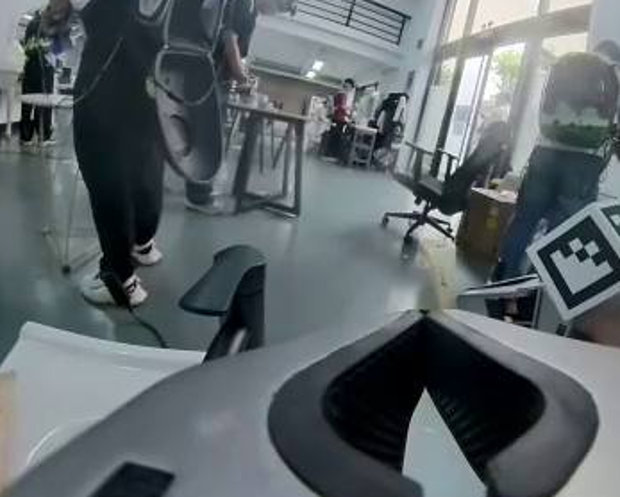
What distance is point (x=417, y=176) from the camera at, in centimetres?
~181.6 centimetres
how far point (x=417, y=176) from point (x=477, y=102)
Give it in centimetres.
~244.7 centimetres
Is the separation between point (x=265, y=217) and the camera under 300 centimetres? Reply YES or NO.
YES
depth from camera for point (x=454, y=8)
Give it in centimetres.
~327.1 centimetres
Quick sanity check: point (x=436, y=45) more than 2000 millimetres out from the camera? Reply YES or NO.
YES
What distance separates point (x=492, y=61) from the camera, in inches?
~101.5 inches
